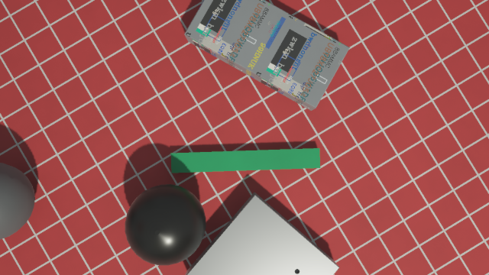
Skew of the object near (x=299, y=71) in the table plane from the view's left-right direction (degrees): 30
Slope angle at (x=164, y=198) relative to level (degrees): 49
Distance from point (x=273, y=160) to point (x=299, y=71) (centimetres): 8.3
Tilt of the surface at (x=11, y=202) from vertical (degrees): 28
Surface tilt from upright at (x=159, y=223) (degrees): 80
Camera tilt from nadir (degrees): 2
